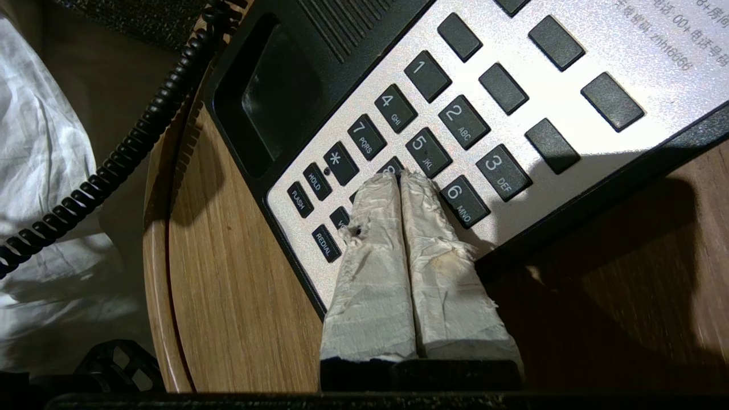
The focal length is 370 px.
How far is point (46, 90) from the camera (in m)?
0.300
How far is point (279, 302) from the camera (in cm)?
20.4
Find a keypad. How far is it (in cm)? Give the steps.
Location: (450, 120)
Edge pixels: (449, 104), (478, 140)
Apparent size = √((478 - 449)² + (140 - 104)²) = 46 px
True size ≈ 1.5 cm
Distance from the camera = focal length × true size / apparent size = 370 × 1.5 / 46 = 12.1 cm
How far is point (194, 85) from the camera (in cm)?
22.5
